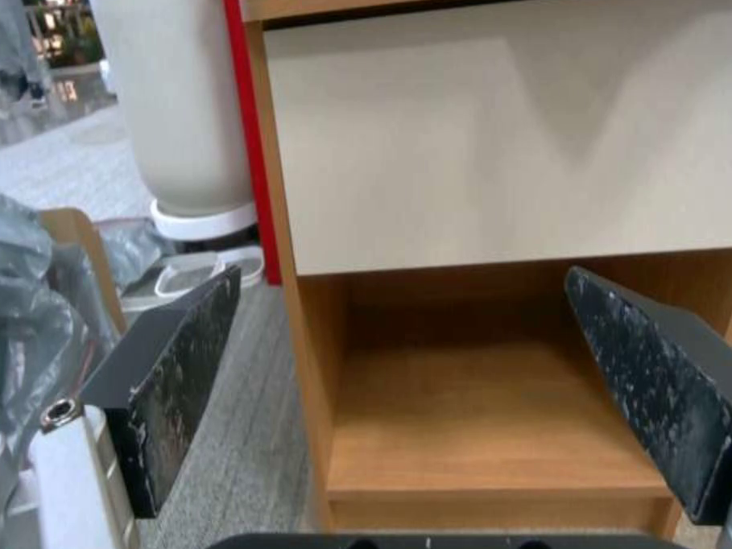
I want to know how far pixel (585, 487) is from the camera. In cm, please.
40.4 cm.
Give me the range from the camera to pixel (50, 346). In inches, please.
21.0 in.
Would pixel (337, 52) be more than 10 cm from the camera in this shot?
Yes.
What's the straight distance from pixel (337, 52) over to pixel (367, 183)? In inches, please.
2.9 in.
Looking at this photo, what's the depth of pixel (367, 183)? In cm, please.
30.1 cm.
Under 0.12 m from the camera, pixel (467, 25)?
No.
